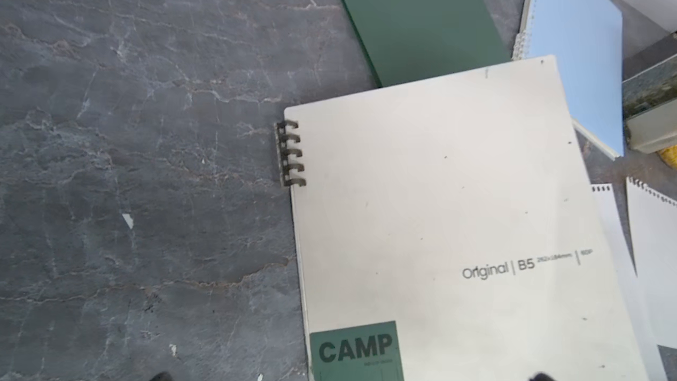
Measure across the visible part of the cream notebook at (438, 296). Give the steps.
True size ≈ 19.8 cm
Edges: (305, 324), (611, 261)
Size in pixels = √((611 - 305)² + (324 - 261)²) = 312 px
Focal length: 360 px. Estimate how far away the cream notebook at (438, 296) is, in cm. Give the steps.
Depth = focal length · true size / size in pixels = 360 · 19.8 / 312 = 22.8 cm
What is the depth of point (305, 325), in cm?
22.8
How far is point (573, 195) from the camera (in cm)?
23.7
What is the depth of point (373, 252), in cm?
23.6
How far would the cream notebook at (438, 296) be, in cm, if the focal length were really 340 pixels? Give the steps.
Depth = focal length · true size / size in pixels = 340 · 19.8 / 312 = 21.6 cm
